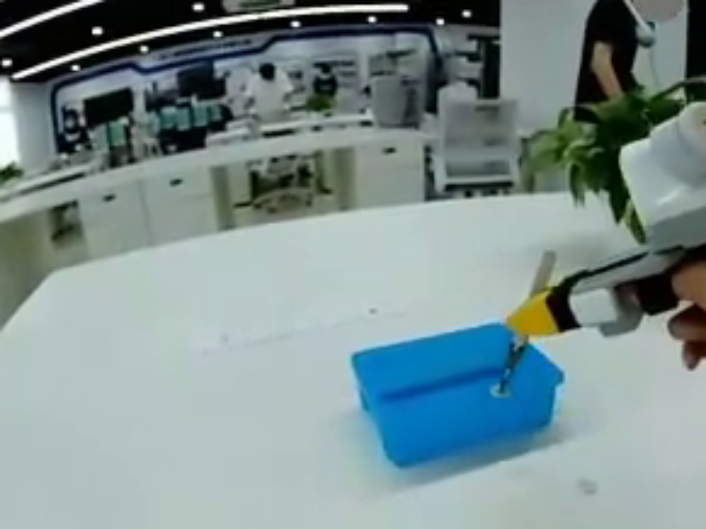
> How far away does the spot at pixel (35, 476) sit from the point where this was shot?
Around 421mm
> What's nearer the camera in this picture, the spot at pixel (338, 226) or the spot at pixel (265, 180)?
The spot at pixel (338, 226)
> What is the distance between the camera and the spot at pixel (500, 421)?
Around 406mm
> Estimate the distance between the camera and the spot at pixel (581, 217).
Around 1074mm
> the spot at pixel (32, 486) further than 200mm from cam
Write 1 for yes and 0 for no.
1
